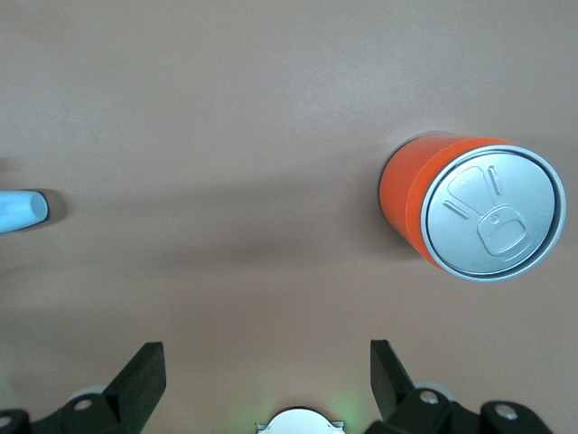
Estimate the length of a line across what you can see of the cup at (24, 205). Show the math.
Real size ~ 6.8 cm
Edge pixels: (24, 189), (24, 228)
Size in pixels = 228 - 189 = 39 px
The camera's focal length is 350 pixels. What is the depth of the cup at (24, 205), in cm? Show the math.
Depth = focal length * real size / size in pixels = 350 * 6.8 / 39 = 61.0 cm
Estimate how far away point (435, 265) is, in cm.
43.7
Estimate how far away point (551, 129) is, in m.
0.567
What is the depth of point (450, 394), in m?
0.698
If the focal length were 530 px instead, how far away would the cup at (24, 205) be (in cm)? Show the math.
Depth = focal length * real size / size in pixels = 530 * 6.8 / 39 = 92.4 cm
